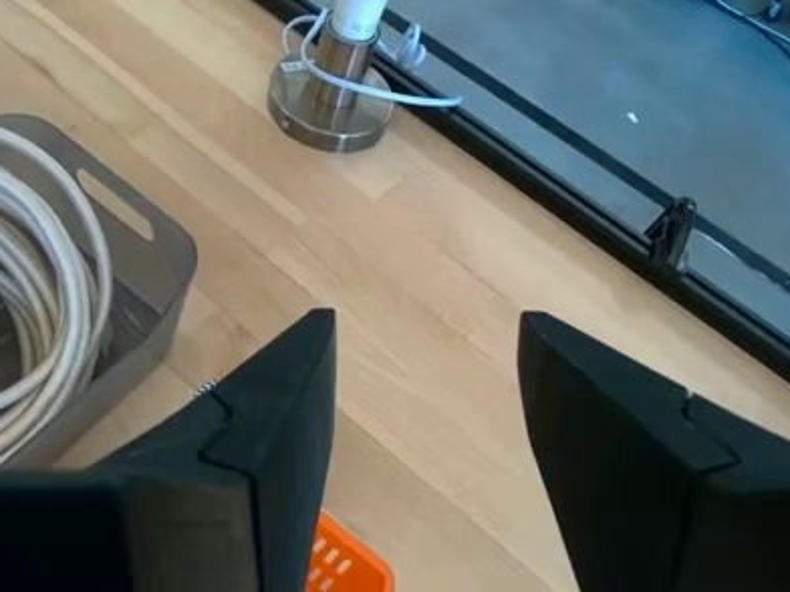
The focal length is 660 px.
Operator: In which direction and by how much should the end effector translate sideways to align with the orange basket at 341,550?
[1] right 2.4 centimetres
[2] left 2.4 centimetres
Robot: 2
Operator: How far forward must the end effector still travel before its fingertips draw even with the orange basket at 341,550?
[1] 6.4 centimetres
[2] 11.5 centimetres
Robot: 2
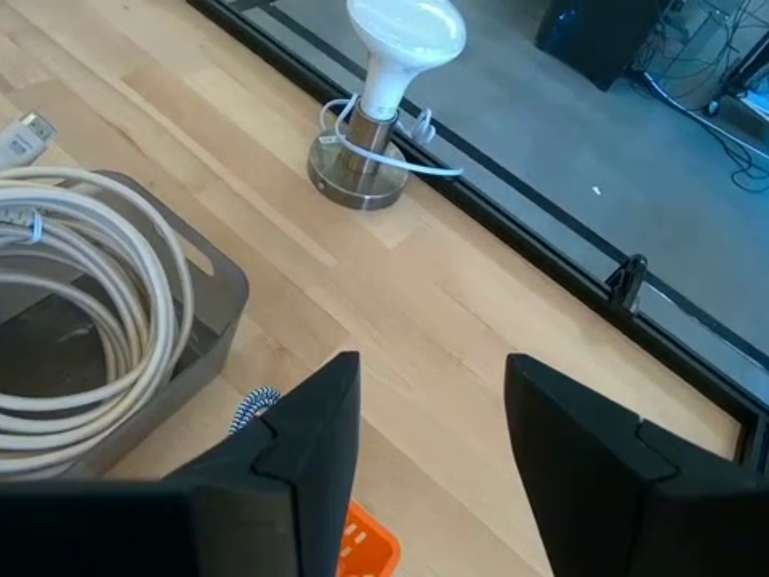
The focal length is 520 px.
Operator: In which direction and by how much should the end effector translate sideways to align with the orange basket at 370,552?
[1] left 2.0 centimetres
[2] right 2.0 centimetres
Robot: 1
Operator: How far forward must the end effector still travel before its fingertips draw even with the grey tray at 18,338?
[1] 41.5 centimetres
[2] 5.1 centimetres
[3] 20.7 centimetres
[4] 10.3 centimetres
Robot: 3
